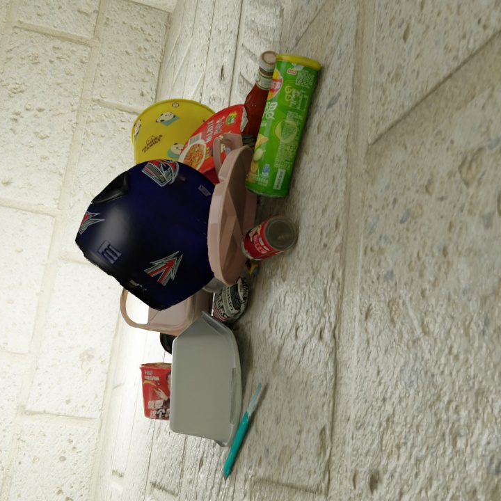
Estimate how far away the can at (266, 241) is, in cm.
100.1
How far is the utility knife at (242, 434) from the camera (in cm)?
100.3
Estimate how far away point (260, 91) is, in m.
1.073
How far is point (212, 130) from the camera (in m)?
1.249
